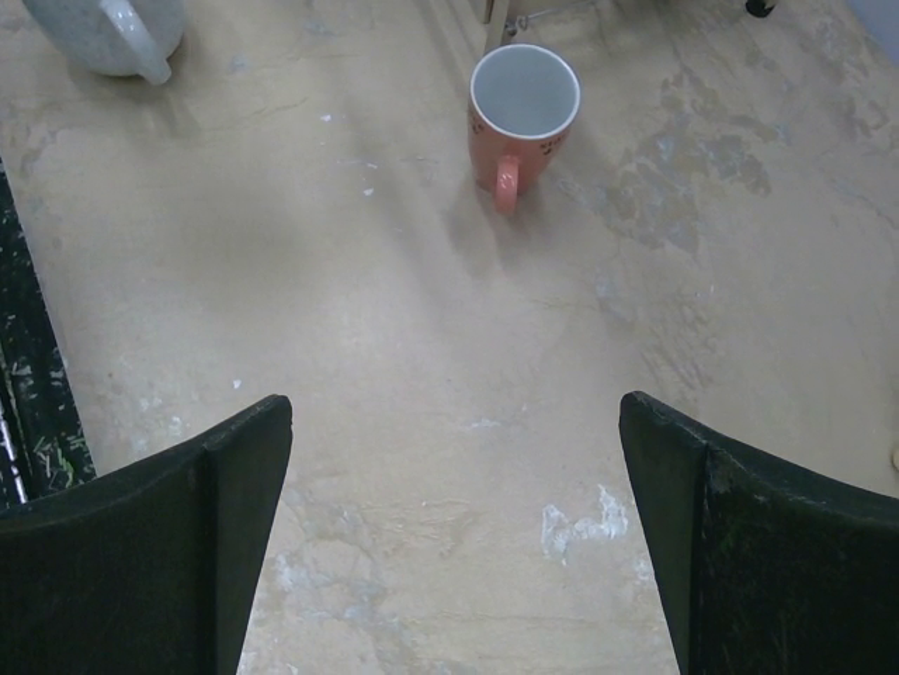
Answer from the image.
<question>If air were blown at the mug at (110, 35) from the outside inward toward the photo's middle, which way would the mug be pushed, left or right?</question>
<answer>right</answer>
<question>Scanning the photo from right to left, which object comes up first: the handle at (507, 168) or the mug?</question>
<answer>the handle</answer>
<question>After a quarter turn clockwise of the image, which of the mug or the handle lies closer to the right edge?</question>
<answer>the mug</answer>
